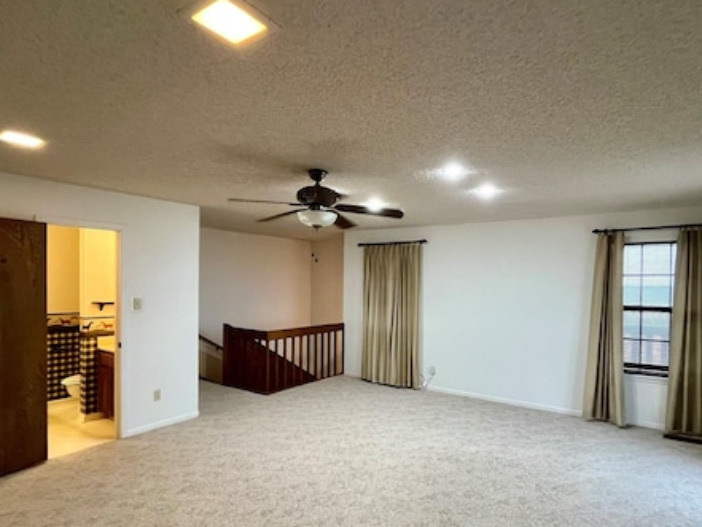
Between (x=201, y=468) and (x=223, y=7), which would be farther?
(x=201, y=468)

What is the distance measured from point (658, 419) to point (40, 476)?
19.3ft

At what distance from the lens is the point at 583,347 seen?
4.78 meters

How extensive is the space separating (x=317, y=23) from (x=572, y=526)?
3.10m

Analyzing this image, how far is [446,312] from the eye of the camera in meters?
5.90

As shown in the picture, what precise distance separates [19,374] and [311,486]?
255 cm

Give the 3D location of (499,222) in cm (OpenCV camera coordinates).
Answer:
(201, -54, 550)

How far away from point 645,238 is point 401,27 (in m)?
4.46

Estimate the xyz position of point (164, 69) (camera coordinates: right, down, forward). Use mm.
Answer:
(-721, -755, 1729)

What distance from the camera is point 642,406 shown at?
436cm

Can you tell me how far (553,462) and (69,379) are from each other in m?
5.38

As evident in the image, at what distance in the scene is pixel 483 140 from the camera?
2.46m

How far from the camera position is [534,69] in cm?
162

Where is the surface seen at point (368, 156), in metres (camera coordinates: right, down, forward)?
(0.13, -0.70, 2.80)

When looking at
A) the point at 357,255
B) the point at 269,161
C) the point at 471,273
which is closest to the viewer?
the point at 269,161

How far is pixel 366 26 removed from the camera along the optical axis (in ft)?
4.59

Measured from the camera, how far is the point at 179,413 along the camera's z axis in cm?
463

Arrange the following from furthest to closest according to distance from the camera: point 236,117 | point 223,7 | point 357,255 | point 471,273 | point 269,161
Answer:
point 357,255
point 471,273
point 269,161
point 236,117
point 223,7

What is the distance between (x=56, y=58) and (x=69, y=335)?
499 centimetres

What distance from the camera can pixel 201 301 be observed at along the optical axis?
22.5 ft

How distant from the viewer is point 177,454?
3713mm

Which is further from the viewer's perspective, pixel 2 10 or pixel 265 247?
pixel 265 247
